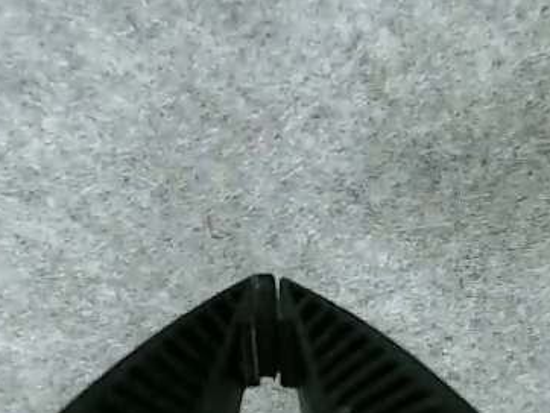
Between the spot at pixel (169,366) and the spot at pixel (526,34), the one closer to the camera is the spot at pixel (169,366).
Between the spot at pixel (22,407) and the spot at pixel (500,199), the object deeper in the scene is the spot at pixel (22,407).
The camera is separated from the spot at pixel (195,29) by 151 mm.
